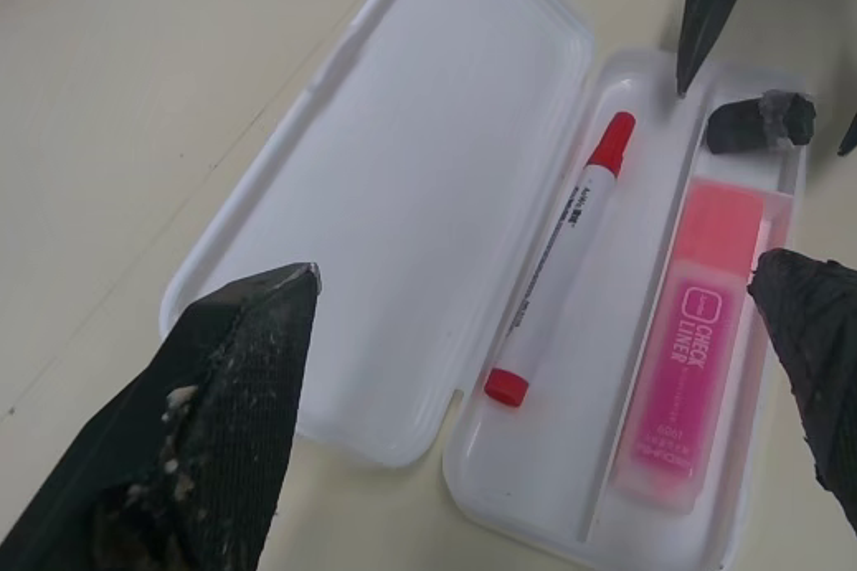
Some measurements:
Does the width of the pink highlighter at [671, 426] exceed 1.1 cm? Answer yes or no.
yes

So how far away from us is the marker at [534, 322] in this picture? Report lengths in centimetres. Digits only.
21.8

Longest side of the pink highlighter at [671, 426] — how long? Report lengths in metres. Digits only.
0.111

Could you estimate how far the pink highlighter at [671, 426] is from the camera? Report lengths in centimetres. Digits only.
19.2

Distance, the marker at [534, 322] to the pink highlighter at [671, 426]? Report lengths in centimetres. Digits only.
5.4

